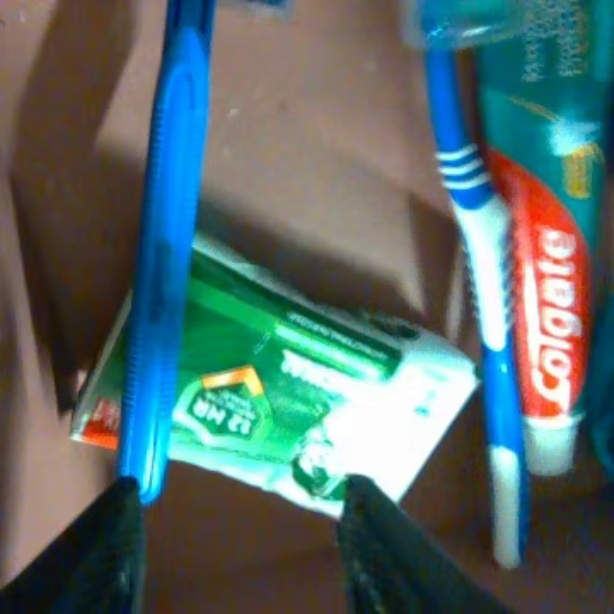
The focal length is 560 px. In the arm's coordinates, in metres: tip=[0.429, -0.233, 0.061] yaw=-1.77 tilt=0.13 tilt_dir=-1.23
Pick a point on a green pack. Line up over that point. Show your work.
Green pack: pixel (323, 393)
Where the gripper would land: (228, 405)
Gap right in the picture ≈ 0.022 m
Gap up in the picture ≈ 0.001 m
Picture right, in the arm's axes = (cos(yaw), sin(yaw)) = (cos(-1.77), sin(-1.77)) = (-0.198, -0.980)
Picture up, in the arm's axes = (-sin(yaw), cos(yaw)) = (0.980, -0.198)
Move = gap right × picture right + gap up × picture up = 0.022 × (-0.198, -0.980) + 0.001 × (0.980, -0.198) = (-0.003, -0.022) m
Goal = tip + move = (0.429, -0.233) + (-0.003, -0.022) = (0.426, -0.255) m
Length of the move = √((-0.003)² + (-0.022)²) = 0.022 m
Lined up already (within 0.02 m)? 0.022 ≥ 0.02, so no
